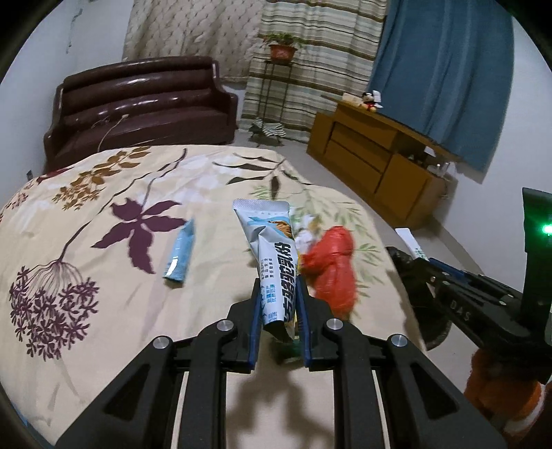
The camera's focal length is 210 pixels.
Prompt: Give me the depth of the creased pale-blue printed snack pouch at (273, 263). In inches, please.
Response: approximately 4.4 in

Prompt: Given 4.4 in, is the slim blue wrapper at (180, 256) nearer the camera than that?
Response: no

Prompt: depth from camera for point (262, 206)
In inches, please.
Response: approximately 6.0 in

